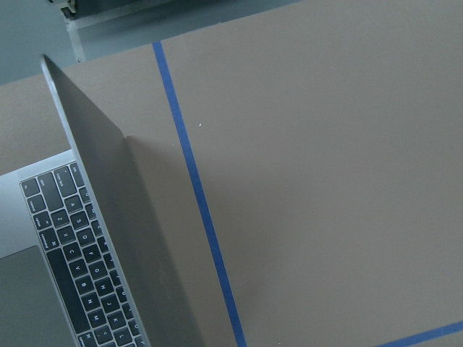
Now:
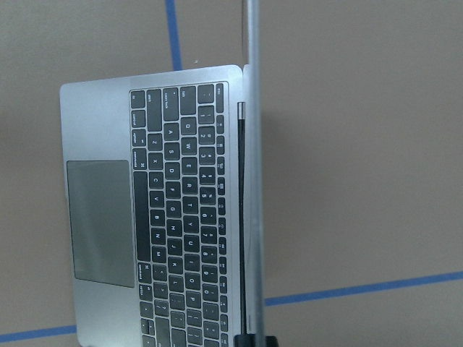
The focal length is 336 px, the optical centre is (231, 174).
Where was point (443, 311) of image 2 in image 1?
out of view
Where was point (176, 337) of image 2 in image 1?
out of view
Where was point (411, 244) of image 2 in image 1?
out of view
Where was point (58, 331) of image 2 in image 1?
out of view
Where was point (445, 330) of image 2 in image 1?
out of view
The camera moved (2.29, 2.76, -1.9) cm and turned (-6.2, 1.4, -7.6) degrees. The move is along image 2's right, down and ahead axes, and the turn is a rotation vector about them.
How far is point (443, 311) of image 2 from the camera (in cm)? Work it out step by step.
Match in image 1: out of view, so can't triangulate
Estimated depth: about 42.0 cm
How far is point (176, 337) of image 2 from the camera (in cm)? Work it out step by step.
Match in image 1: out of view, so can't triangulate
Estimated depth: about 33.4 cm
